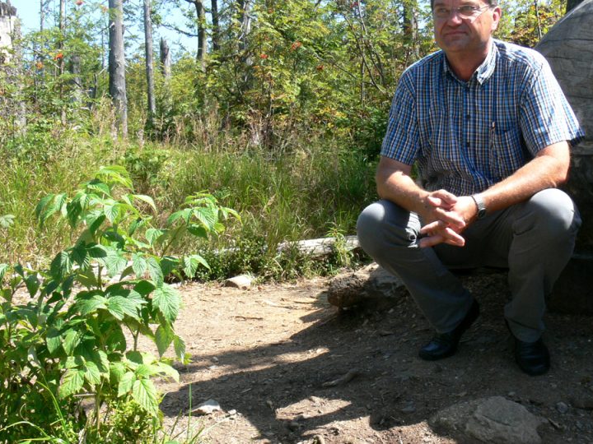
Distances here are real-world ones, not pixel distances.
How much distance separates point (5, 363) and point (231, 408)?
101 centimetres

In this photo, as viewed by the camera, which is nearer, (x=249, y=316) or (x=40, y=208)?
(x=40, y=208)

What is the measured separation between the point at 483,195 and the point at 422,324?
1057mm

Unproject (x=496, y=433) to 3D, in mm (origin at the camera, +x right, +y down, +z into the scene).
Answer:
(680, 722, 2403)

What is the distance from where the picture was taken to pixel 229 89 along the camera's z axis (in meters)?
9.41

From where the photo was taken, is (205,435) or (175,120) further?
(175,120)

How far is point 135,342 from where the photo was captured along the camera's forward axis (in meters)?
2.35

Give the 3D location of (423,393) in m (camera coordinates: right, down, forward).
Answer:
(0.50, 0.68, 2.79)

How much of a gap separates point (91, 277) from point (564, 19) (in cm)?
248

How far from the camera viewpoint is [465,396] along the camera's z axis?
2.70 meters

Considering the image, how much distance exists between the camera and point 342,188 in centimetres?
627

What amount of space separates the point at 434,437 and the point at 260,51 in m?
6.96

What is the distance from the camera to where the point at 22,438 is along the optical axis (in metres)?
2.31

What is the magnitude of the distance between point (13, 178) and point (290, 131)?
3.10m

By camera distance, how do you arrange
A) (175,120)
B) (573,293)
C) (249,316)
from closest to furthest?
(573,293) < (249,316) < (175,120)

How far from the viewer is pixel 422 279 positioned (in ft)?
9.78

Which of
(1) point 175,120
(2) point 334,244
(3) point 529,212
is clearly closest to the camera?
(3) point 529,212

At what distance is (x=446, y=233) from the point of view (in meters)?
2.61

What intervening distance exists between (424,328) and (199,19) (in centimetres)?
775

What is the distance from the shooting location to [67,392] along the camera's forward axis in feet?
6.55

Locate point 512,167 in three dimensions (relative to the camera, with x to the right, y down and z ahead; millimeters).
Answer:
(890, -225, 2903)

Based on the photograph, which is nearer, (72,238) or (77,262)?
(77,262)

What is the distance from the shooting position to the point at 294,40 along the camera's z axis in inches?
357
